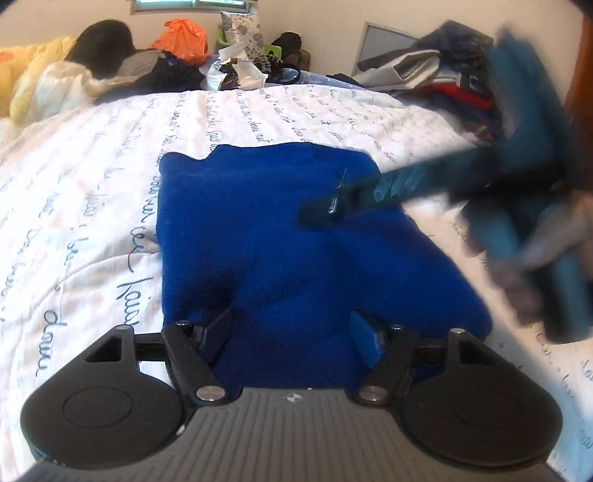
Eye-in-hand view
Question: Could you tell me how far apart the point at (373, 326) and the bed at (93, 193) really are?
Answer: 28.4 cm

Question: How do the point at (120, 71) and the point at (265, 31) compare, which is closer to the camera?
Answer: The point at (120, 71)

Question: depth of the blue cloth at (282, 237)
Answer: 18.0 cm

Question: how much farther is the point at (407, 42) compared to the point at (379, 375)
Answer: 152.1 cm

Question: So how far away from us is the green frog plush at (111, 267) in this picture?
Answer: The camera can't see the green frog plush from here.

